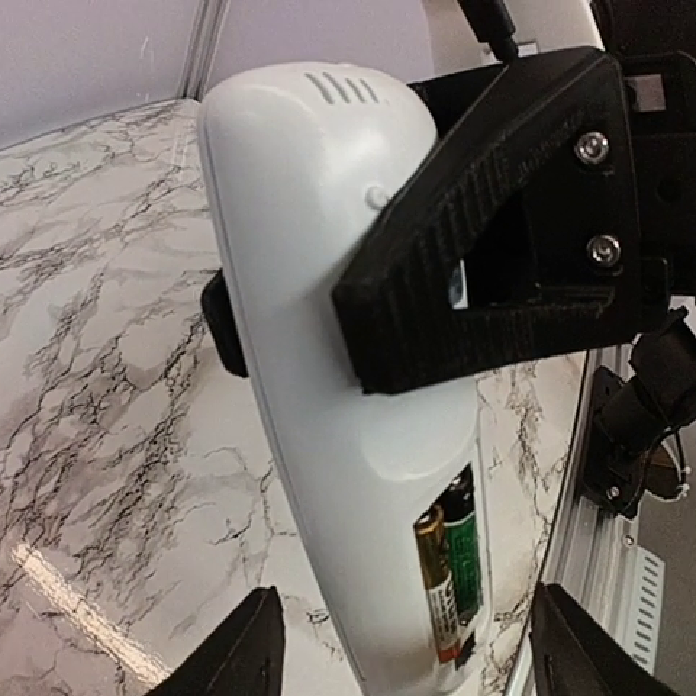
the dark battery at 461,540 offset from gripper (L/R): 1 cm right.
the dark battery at 461,540 distance from lens: 9 cm.
